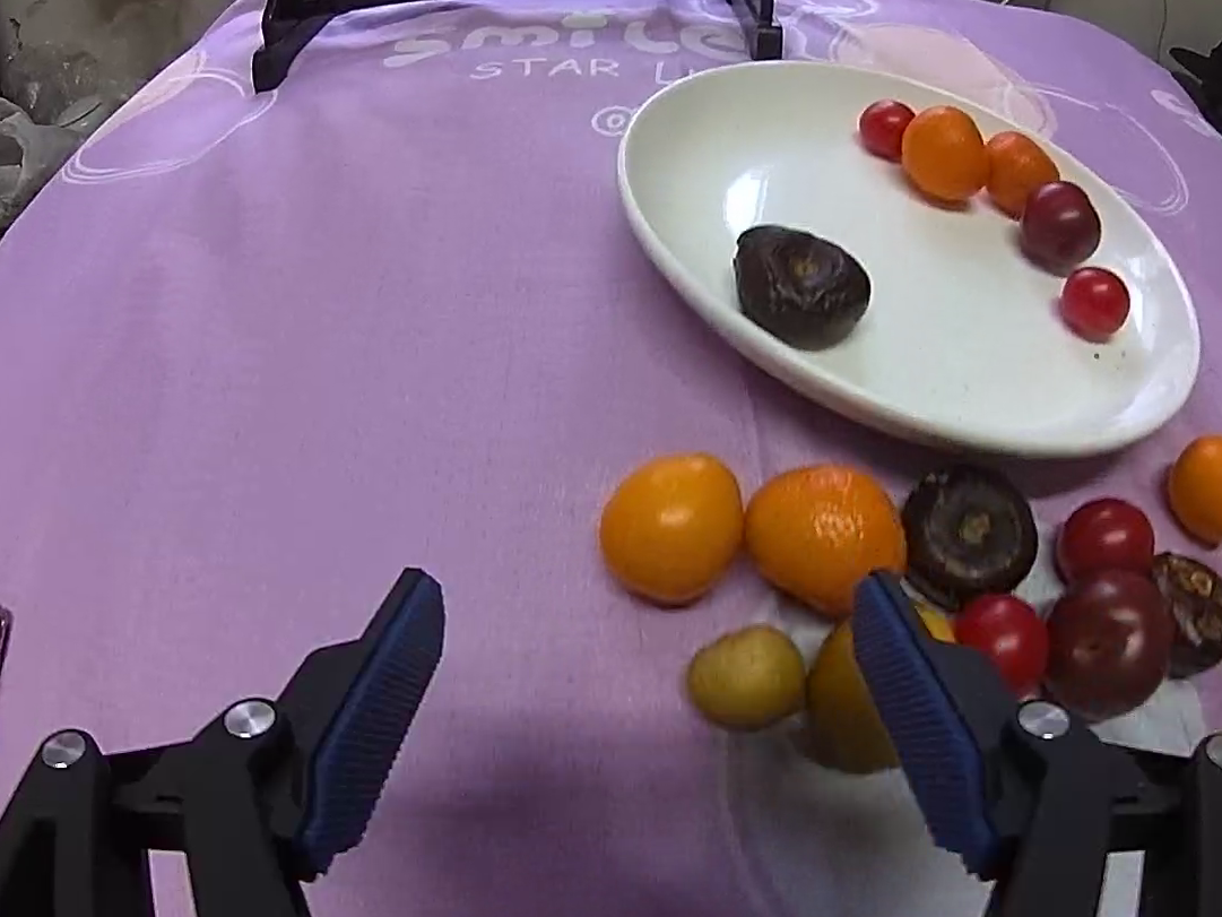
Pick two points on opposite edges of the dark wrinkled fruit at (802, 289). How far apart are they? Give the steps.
Actual span ≈ 4.5 cm
Opposite edges: (734, 262), (862, 314)
Apparent span = sqrt((862 - 734)^2 + (314 - 262)^2) = 138 px
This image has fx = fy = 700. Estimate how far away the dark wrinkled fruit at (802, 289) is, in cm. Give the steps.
Depth = focal length * actual span / apparent span = 700 * 4.5 / 138 = 22.8 cm
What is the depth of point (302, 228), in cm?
27.3
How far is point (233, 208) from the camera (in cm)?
28.2
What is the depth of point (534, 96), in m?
0.346
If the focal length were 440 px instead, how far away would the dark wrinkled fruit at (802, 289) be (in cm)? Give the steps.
Depth = focal length * actual span / apparent span = 440 * 4.5 / 138 = 14.3 cm
